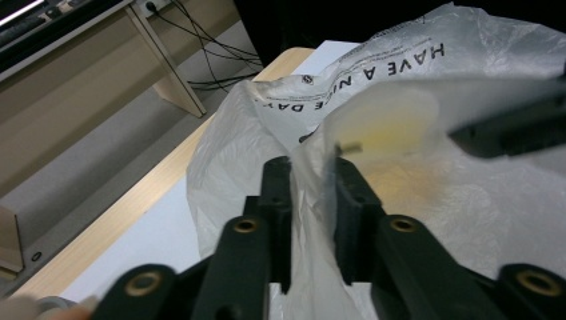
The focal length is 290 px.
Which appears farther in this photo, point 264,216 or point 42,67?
point 42,67

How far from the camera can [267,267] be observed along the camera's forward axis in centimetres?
6.2

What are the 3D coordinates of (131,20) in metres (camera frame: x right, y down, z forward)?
(-0.692, -0.641, 1.315)

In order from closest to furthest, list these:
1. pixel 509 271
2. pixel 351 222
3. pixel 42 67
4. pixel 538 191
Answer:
pixel 509 271
pixel 351 222
pixel 538 191
pixel 42 67

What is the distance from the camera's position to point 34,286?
38.4 cm

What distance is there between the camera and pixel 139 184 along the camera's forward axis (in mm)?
444

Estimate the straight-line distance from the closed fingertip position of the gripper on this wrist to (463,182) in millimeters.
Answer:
209

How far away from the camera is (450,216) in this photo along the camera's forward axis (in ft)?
0.800

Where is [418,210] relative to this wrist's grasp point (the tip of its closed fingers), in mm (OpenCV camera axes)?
(110, 36, 140)

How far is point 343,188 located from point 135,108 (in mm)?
2352

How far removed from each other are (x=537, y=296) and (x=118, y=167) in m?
1.933

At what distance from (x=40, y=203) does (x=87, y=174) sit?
0.993 feet

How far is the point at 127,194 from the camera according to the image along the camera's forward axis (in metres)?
0.438

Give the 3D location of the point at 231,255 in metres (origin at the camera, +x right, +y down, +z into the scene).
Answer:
(-0.011, 0.020, 0.062)

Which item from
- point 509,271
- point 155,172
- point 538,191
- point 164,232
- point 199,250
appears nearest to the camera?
point 509,271

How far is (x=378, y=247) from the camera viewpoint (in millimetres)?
71

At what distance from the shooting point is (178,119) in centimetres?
183.9

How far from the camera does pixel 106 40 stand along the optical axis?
4.199ft

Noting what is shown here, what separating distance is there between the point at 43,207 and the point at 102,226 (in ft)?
5.562

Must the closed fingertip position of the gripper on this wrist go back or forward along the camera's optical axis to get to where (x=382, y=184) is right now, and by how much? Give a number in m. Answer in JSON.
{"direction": "forward", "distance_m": 0.161}

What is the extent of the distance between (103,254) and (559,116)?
0.427 m

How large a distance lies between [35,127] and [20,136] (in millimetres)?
63

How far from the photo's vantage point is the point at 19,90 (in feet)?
3.733

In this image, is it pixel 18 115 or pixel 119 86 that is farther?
pixel 119 86

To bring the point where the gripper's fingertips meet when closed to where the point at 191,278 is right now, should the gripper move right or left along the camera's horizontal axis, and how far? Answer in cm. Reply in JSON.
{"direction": "left", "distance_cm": 3.0}

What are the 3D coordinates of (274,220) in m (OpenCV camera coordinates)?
(-0.002, 0.016, 0.079)

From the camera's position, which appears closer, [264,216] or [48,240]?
[264,216]
